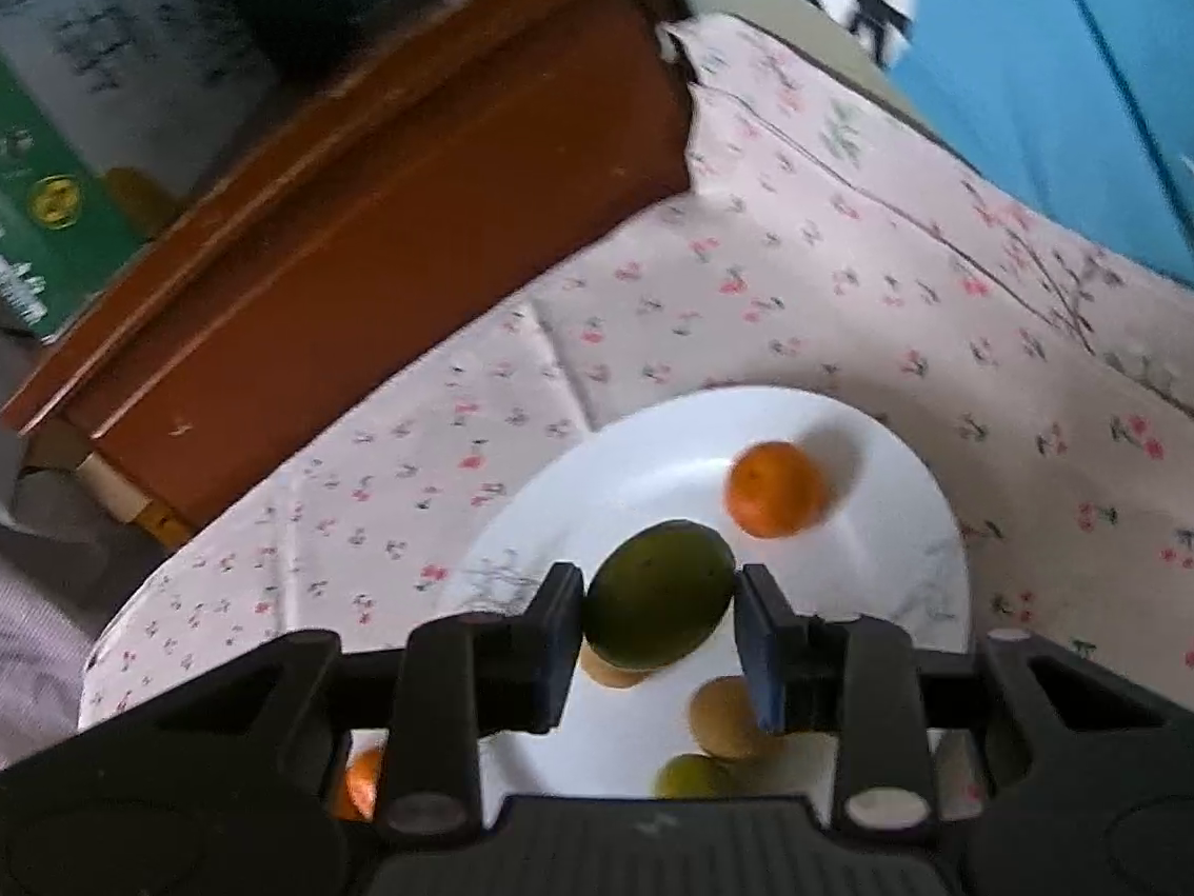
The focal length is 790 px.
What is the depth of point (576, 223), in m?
0.446
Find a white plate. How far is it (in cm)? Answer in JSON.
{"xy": [884, 553], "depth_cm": 23.7}
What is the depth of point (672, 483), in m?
0.309
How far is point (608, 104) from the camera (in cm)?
40.9
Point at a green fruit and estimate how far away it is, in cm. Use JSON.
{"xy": [656, 600], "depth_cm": 13.5}
